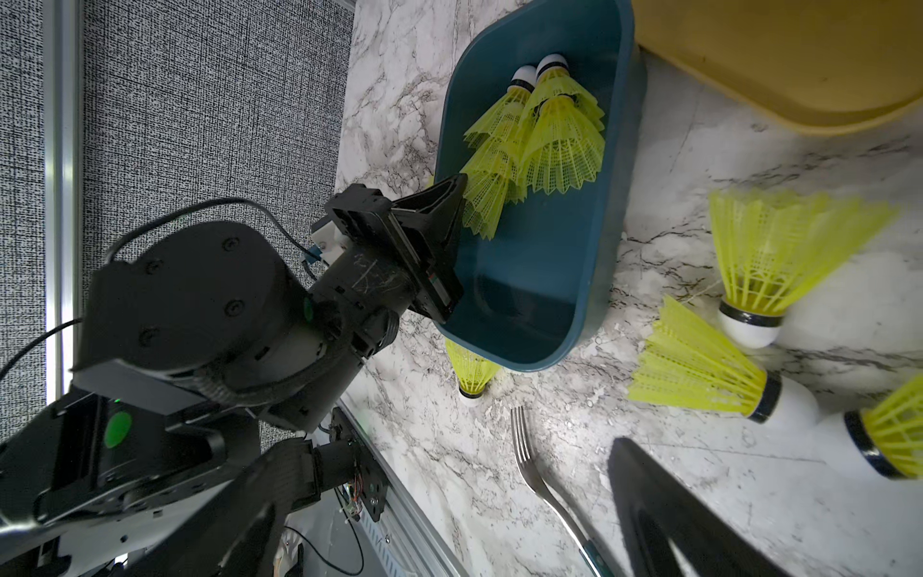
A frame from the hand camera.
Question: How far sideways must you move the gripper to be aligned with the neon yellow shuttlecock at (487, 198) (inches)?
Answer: 1 to the right

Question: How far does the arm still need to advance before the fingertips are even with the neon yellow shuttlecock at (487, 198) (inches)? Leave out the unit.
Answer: 8

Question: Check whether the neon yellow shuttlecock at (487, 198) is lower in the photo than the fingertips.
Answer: no

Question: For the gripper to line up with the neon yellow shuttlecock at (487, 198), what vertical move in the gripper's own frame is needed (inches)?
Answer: 1 up

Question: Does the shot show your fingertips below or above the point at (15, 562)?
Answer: above

